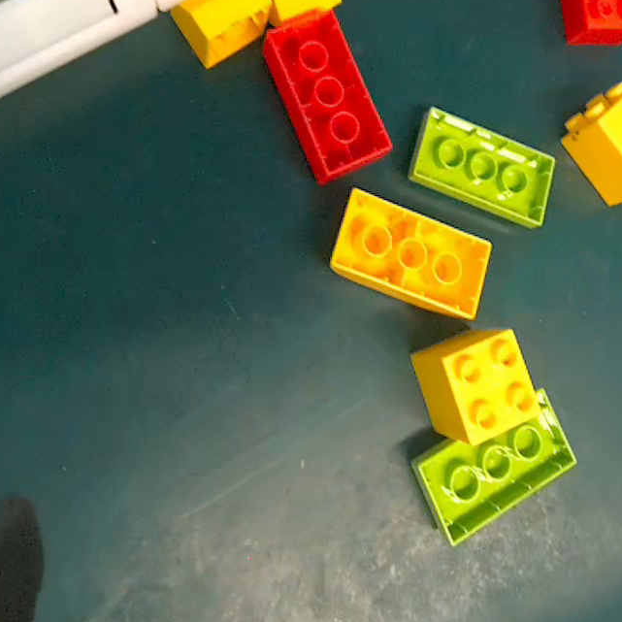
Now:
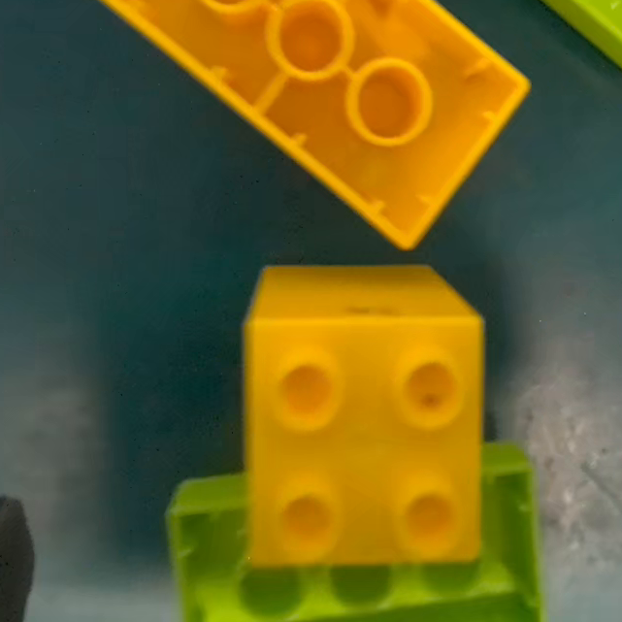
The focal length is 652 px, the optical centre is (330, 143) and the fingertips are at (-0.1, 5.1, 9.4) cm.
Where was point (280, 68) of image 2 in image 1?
[406, 269]
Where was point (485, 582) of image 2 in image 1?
[543, 441]
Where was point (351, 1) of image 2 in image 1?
[420, 236]
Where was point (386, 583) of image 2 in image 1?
[506, 462]
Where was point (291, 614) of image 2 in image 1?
[475, 496]
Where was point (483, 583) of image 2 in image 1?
[542, 450]
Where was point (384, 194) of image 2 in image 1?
[457, 302]
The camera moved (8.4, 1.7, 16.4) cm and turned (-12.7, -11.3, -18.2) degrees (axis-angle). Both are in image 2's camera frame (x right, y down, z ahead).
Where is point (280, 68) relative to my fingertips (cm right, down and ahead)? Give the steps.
In image 1: (406, 269)
Lens distortion: small
Without the rotation = (406, 269) rotated by (12.7, 11.3, 18.2) degrees = (514, 165)
Parallax in x = 514 − 280 = 234 px
Pixels from centre = 514 − 330 = 184 px
Depth = (focal length × move right − pixels from centre × move ahead) ÷ parallax = (652 × 8.4 − 184 × 16.4) ÷ 234 = (5476.8 − 3017.6) ÷ 234 = 2459.2 ÷ 234 = 10.5 cm
Right of the camera = (x − centre x) × depth ÷ focal length = (280 − 330) × 10.5 ÷ 652 = -0.8 cm
Down from the camera = (y − centre y) × depth ÷ focal length = (68 − 143) × 10.5 ÷ 652 = -1.2 cm
From the fingertips = (right, down, depth) − fingertips = (-0.8, -1.2, 10.5) − (-0.1, 5.1, 9.4) = (-0.7, -6.3, 1.1) cm
Between the fingers? no
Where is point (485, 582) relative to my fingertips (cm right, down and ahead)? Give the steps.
In image 1: (543, 441)
Lens distortion: small
Without the rotation = (543, 441) rotated by (12.7, 11.3, 18.2) degrees = (586, 365)
Parallax in y = 365 − 582 = -217 px
Pixels from centre = 365 − 143 = 222 px
Depth = (focal length × move down − pixels from centre × move ahead) ÷ parallax = (652 × 1.7 − 222 × 16.4) ÷ (-217) = (1108.4 − 3640.8) ÷ (-217) = -2532.4 ÷ (-217) = 11.7 cm
Right of the camera ≈ 2.8 cm
Down from the camera ≈ 7.3 cm
From the fingertips = (right, down, depth) − fingertips = (2.8, 7.3, 11.7) − (-0.1, 5.1, 9.4) = (2.9, 2.2, 2.3) cm
Between the fingers? no
